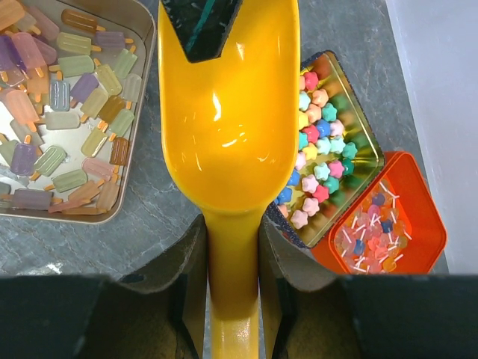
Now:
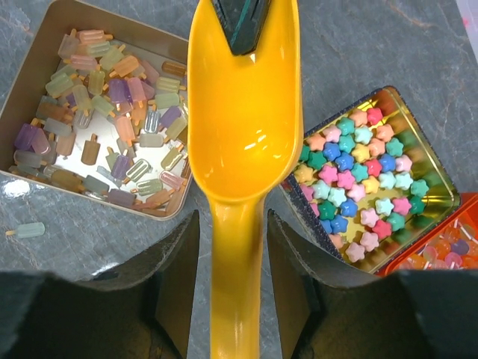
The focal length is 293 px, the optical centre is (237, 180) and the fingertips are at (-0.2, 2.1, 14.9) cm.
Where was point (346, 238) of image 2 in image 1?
[289, 206]
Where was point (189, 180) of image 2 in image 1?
[122, 167]
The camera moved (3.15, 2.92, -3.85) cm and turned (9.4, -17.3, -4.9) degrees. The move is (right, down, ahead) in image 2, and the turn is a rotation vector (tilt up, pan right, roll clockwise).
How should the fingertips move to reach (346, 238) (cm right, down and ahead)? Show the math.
Match in image 1: (289, 206)
Lens distortion: small
Corrected for the turn = (289, 206) rotated by (-9.4, 17.3, 4.9) degrees = (387, 271)
Disparity in x = 387 - 346 = 41 px
Pixels from centre = 387 - 237 = 150 px
Depth = (focal length * move right - pixels from centre * move ahead) / disparity = (293 * 3.15 - 150 * (-3.85)) / 41 = (922.95 - (-577.5)) / 41 = 1500.45 / 41 = 36.6 cm
Right of the camera = (x - centre x) * depth / focal length = (346 - 237) * 36.6 / 293 = 13.6 cm
Down from the camera = (y - centre y) * depth / focal length = (238 - 180) * 36.6 / 293 = 7.2 cm
From the fingertips = (right, down, depth) - fingertips = (13.6, 7.2, 36.6) - (-0.2, 2.1, 14.9) = (13.8, 5.1, 21.7) cm
Between the fingers? no
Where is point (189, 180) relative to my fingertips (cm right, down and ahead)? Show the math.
Match in image 1: (122, 167)
Lens distortion: small
Corrected for the turn = (122, 167) rotated by (-9.4, 17.3, 4.9) degrees = (215, 209)
Disparity in y = 209 - 180 = 29 px
Pixels from centre = 209 - 180 = 29 px
Depth = (focal length * move down - pixels from centre * move ahead) / disparity = (293 * 2.92 - 29 * (-3.85)) / 29 = (855.56 - (-111.65)) / 29 = 967.21 / 29 = 33.4 cm
Right of the camera = (x - centre x) * depth / focal length = (189 - 237) * 33.4 / 293 = -5.5 cm
Down from the camera = (y - centre y) * depth / focal length = (180 - 180) * 33.4 / 293 = 0.0 cm
From the fingertips = (right, down, depth) - fingertips = (-5.5, 0.0, 33.4) - (-0.2, 2.1, 14.9) = (-5.3, -2.1, 18.5) cm
Between the fingers? no
